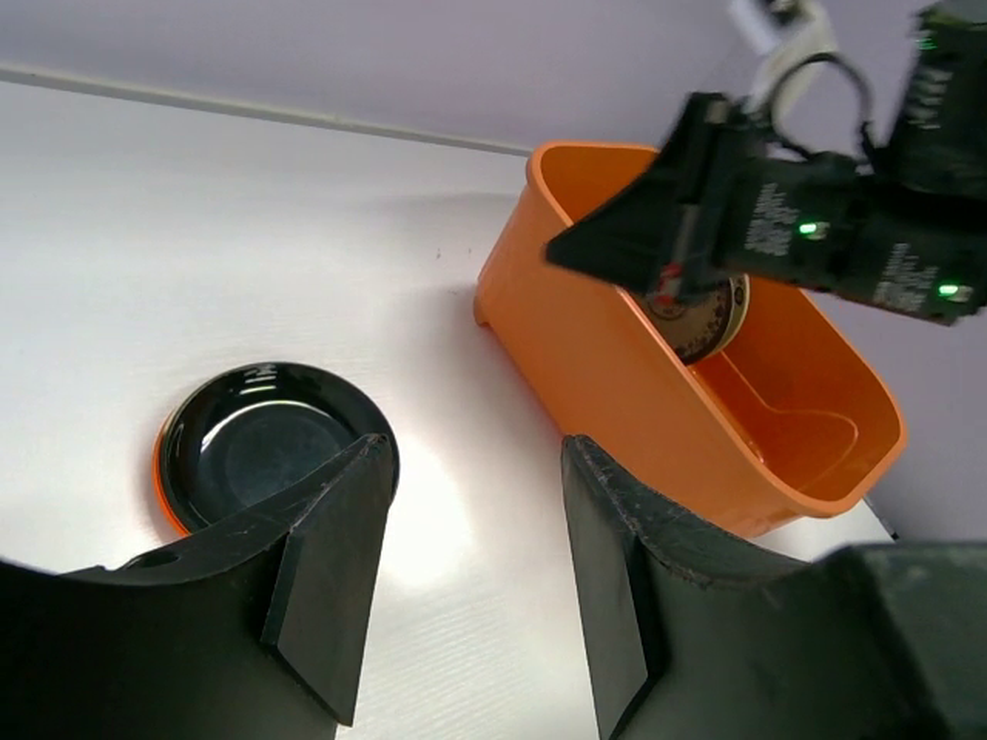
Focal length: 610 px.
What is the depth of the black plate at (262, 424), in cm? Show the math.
Real size ~ 15.0 cm
Edges: (155, 462), (383, 415)
Size in pixels = sqrt((383 - 155)**2 + (462 - 415)**2) = 233 px
Depth = focal length * real size / size in pixels = 610 * 15.0 / 233 = 39.3 cm
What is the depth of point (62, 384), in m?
0.38
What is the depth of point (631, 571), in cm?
7.5
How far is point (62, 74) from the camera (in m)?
0.54
